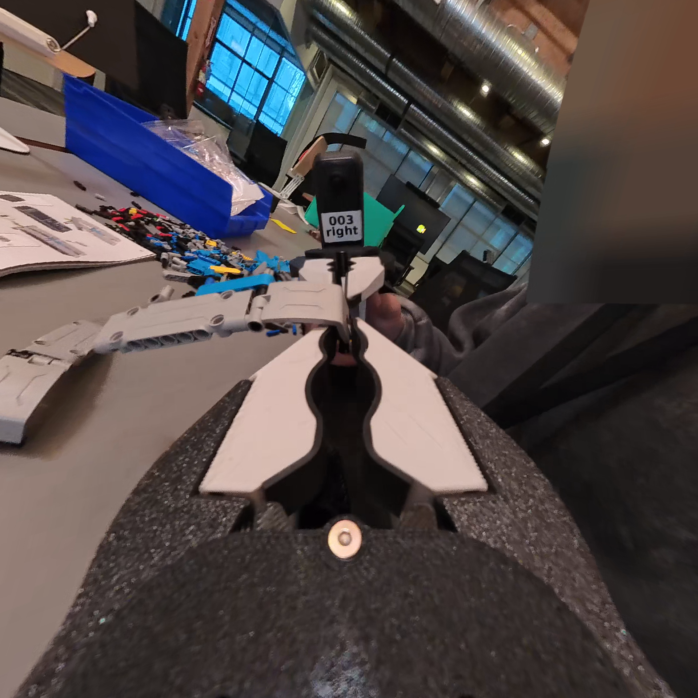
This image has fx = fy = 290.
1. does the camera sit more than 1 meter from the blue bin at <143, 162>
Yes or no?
No
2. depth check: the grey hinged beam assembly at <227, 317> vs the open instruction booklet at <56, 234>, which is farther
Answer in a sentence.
That would be the open instruction booklet.
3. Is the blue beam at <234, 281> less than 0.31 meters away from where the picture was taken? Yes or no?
Yes
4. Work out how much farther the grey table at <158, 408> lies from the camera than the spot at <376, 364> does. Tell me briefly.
Close to 0.105 meters.
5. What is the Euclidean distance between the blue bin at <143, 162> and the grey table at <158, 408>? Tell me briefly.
Looks like 0.479 meters.
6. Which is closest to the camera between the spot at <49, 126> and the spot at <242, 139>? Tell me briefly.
The spot at <49, 126>, I think.
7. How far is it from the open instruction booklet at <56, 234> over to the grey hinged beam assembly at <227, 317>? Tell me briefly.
About 0.301 meters apart.
